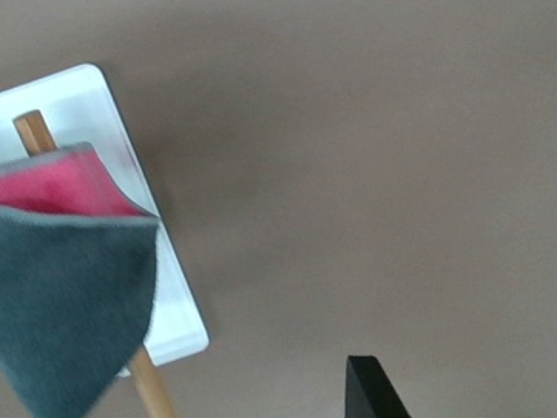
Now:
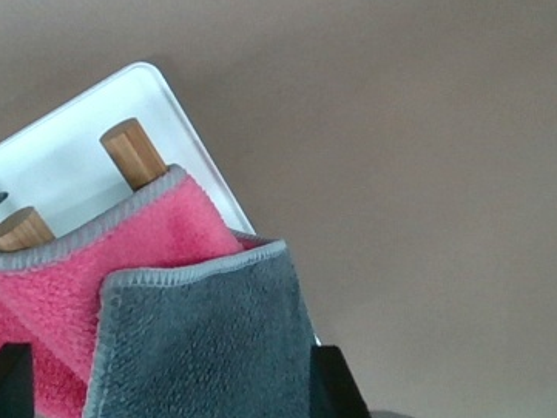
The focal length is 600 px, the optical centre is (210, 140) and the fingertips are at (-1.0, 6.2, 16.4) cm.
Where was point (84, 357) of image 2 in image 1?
out of view
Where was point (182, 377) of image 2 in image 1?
[22, 284]
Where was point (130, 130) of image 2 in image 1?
[31, 118]
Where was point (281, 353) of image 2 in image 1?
[110, 293]
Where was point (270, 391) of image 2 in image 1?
[94, 314]
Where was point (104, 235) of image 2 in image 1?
out of view
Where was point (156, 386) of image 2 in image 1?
[2, 284]
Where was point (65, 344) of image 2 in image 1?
out of view
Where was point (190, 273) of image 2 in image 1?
[45, 219]
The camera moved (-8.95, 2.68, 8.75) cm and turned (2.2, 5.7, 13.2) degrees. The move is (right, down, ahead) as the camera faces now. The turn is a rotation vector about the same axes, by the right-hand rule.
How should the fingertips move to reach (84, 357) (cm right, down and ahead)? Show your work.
Match in image 1: out of view, so can't triangulate
Depth by eye ~ 17.9 cm
Right of the camera = (x - centre x) * depth / focal length = (84 - 210) * 17.9 / 600 = -3.8 cm
Down from the camera = (y - centre y) * depth / focal length = (357 - 140) * 17.9 / 600 = 6.5 cm
From the fingertips = (right, down, depth) - fingertips = (-3.8, 6.5, 17.9) - (-1.0, 6.2, 16.4) = (-2.8, 0.3, 1.5) cm
Between the fingers? maybe
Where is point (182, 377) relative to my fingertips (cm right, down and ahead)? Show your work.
Match in image 1: (22, 284)
Lens distortion: small
Without the rotation = (22, 284) rotated by (-2.2, -5.7, -13.2) degrees = (-5, 362)
Shift in x = -5 - 182 = -187 px
Pixels from centre = -5 - 210 = -215 px
Depth = (focal length * move right - pixels from centre * move ahead) / shift = (600 * (-8.95) - (-215) * 8.75) / (-187) = (-5370 - (-1881.25)) / (-187) = -3488.75 / (-187) = 18.7 cm
Right of the camera = (x - centre x) * depth / focal length = (182 - 210) * 18.7 / 600 = -0.9 cm
Down from the camera = (y - centre y) * depth / focal length = (377 - 140) * 18.7 / 600 = 7.4 cm
From the fingertips = (right, down, depth) - fingertips = (-0.9, 7.4, 18.7) - (-1.0, 6.2, 16.4) = (0.1, 1.2, 2.3) cm
Between the fingers? no
